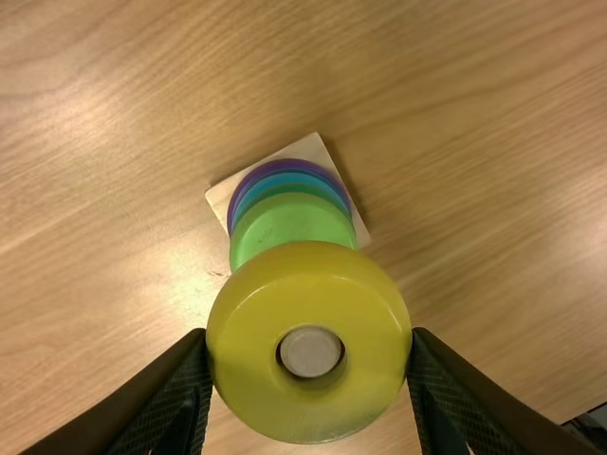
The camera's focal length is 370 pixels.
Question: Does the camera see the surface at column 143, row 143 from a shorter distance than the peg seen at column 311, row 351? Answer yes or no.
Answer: no

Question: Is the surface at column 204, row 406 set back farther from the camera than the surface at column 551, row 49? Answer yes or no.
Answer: no

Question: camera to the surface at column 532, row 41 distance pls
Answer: about 0.258 meters

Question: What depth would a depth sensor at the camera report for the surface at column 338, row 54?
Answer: about 0.248 meters

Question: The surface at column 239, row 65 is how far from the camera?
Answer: about 0.244 meters

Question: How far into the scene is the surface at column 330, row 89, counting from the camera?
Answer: about 0.252 meters

